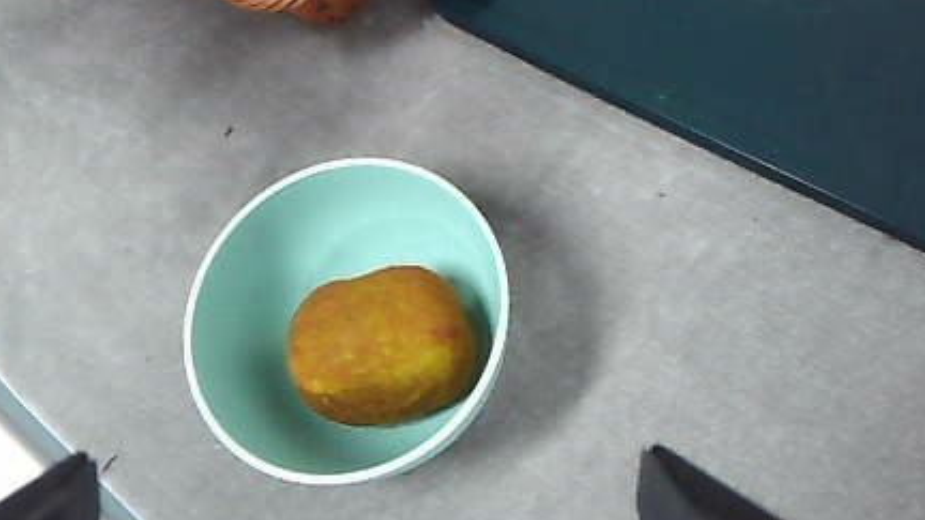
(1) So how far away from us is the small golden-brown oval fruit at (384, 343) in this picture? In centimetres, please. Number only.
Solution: 33.6
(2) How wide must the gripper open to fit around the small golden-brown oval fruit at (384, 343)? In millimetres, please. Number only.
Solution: 68
